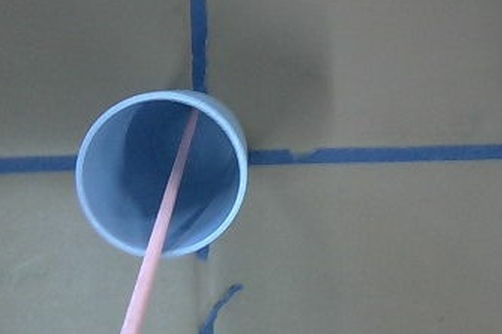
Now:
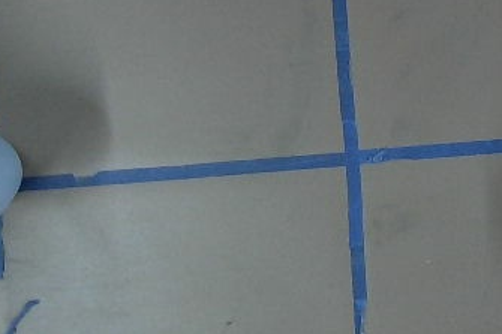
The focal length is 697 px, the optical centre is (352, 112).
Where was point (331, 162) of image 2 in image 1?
out of view
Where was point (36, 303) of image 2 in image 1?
[240, 288]
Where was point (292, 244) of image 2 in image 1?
out of view
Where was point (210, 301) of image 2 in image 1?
[423, 294]
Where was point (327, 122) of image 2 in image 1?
out of view
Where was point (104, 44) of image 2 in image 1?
[333, 8]
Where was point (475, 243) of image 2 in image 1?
out of view
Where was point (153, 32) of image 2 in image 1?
out of view
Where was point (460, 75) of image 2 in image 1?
out of view
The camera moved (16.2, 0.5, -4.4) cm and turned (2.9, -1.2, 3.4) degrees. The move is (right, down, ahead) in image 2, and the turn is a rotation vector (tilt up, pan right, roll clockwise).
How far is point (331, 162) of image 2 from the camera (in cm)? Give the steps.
In image 1: out of view, so can't triangulate
Depth by eye ≈ 48.5 cm
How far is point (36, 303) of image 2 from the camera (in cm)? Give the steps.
In image 1: (240, 288)
Lens distortion: small
Corrected for the turn = (240, 288) rotated by (-2.9, 1.2, -3.4) degrees = (265, 331)
Parallax in x = 265 - 36 = 229 px
Pixels from centre = 265 - 352 = -87 px
Depth = (focal length * move right - pixels from centre * move ahead) / parallax = (697 * 16.2 - (-87) * (-4.4)) / 229 = (11291.4 - 382.8) / 229 = 10908.6 / 229 = 47.6 cm
